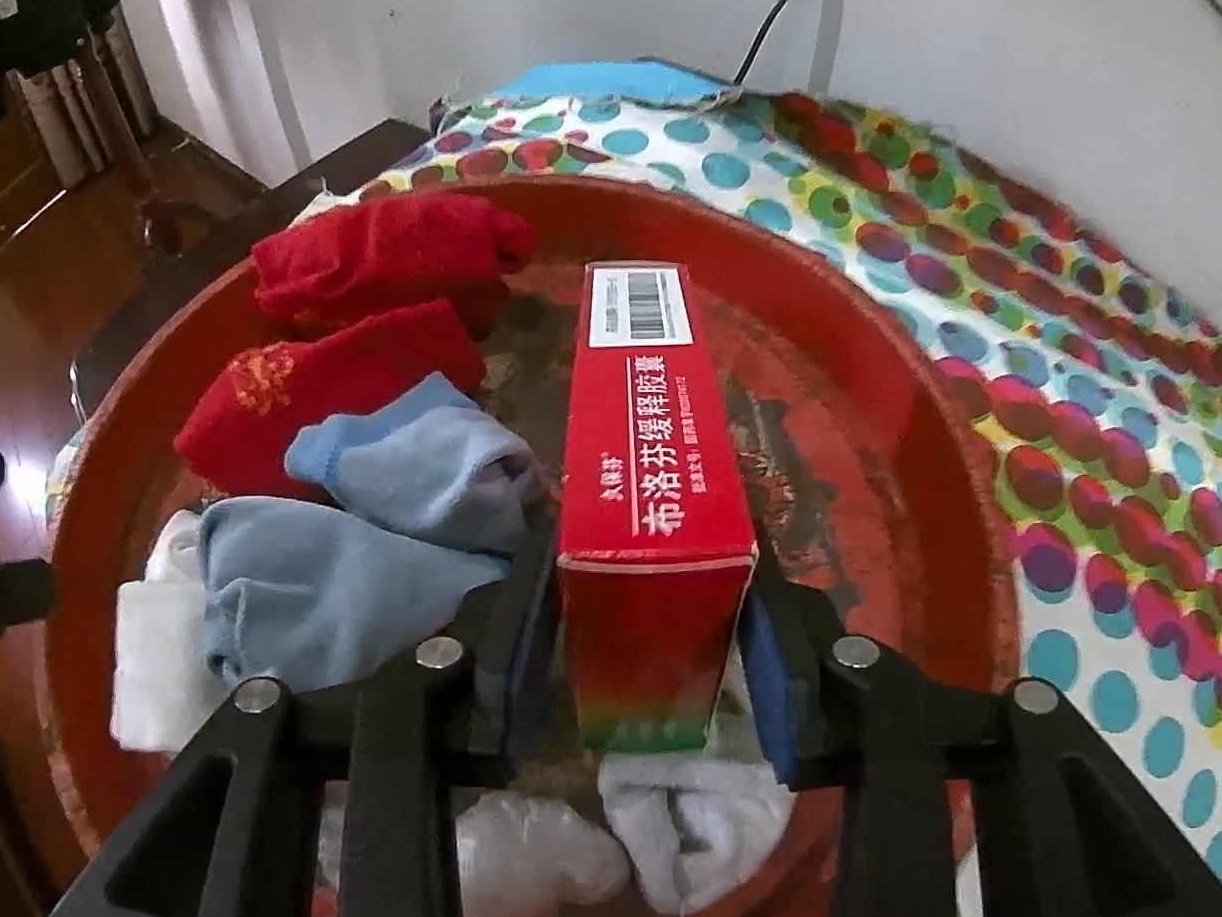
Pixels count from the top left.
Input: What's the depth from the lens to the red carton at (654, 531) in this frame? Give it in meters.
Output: The camera is 0.089 m from the red carton at (654, 531).
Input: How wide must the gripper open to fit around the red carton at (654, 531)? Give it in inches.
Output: Looks like 1.1 in.
